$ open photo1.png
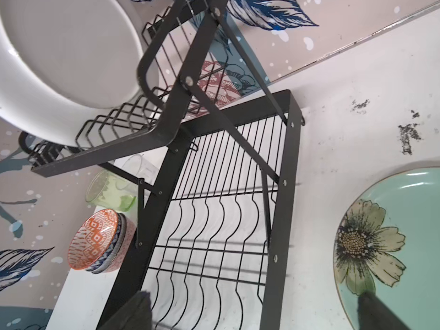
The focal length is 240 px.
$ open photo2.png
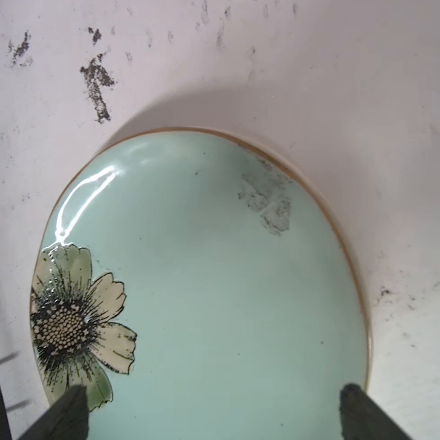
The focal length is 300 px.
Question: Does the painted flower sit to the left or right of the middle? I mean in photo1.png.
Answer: right

